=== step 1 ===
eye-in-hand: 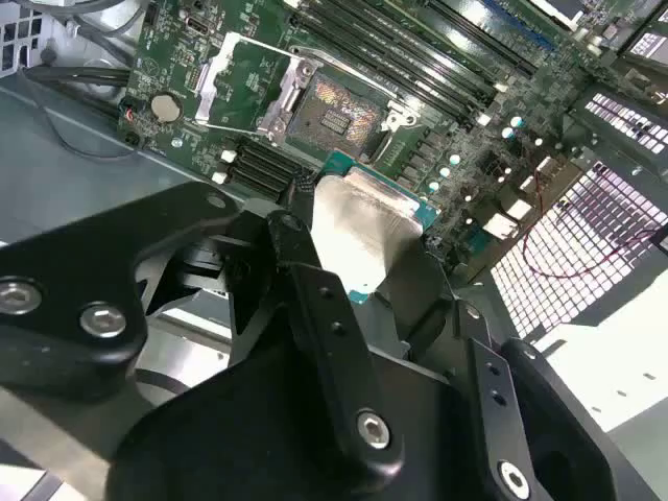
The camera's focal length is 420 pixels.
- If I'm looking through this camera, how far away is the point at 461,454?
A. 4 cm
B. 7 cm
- B. 7 cm
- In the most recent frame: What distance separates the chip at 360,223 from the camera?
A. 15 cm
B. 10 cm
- A. 15 cm
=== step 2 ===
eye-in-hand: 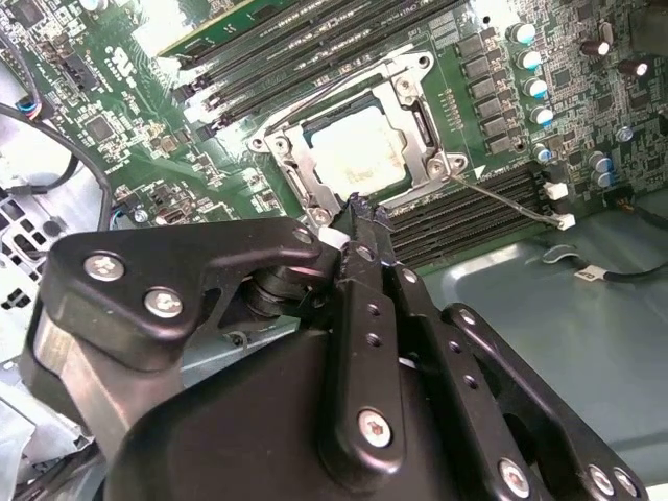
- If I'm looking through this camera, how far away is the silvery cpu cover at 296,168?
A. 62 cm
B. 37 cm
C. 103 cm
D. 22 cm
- D. 22 cm
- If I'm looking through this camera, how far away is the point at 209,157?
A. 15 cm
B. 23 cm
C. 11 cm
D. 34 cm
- B. 23 cm
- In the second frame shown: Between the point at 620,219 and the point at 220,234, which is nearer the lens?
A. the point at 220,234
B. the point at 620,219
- A. the point at 220,234
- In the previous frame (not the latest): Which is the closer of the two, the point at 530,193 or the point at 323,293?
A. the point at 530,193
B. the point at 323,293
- B. the point at 323,293
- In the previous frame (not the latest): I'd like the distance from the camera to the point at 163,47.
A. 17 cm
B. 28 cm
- B. 28 cm
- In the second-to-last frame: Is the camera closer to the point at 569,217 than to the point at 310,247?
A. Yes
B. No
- B. No
